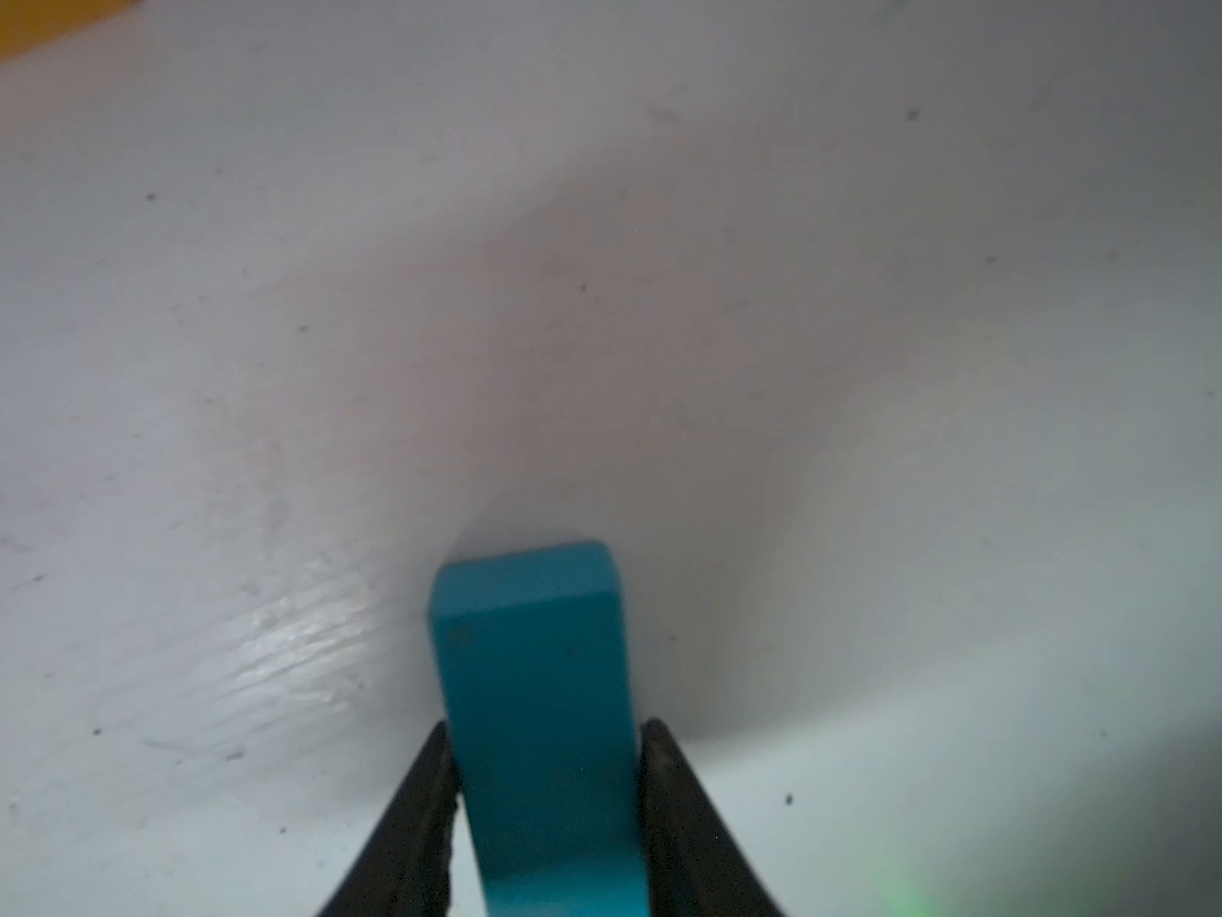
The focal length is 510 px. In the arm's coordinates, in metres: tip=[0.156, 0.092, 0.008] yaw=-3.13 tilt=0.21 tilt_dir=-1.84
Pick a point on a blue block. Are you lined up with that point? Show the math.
Blue block: at (536, 675)
Spot straight below the gripper: (540, 749)
Error right in the picture ≈ -0.002 m
Error up in the picture ≈ 0.023 m
Picture right, in the arm's axes = (cos(yaw), sin(yaw)) = (cos(-3.13), sin(-3.13)) = (-1.000, -0.012)
Picture up, in the arm's axes = (-sin(yaw), cos(yaw)) = (0.012, -1.000)
Move = error right · picture right + error up · picture up = -0.002 · (-1.000, -0.012) + 0.023 · (0.012, -1.000) = (0.002, -0.023) m
Target = tip + move = (0.156, 0.092) + (0.002, -0.023) = (0.158, 0.069) m
Length of the move = √(0.002² + (-0.023)²) = 0.023 m
Lined up (within 0.02 m)? 0.023 ≥ 0.02, so no
